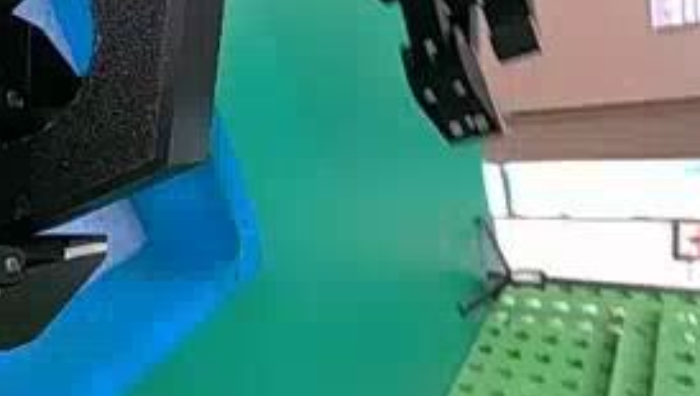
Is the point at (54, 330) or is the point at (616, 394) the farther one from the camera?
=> point at (616, 394)
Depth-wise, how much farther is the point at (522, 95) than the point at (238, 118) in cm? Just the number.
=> 191.9
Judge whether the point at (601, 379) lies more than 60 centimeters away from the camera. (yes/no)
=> Yes.
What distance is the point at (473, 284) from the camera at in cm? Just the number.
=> 100.9
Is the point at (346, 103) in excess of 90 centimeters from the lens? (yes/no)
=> No.
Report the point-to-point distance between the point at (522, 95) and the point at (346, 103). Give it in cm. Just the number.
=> 194.4
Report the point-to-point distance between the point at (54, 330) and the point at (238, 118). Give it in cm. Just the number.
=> 25.3
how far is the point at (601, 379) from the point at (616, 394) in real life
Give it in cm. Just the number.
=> 4.6
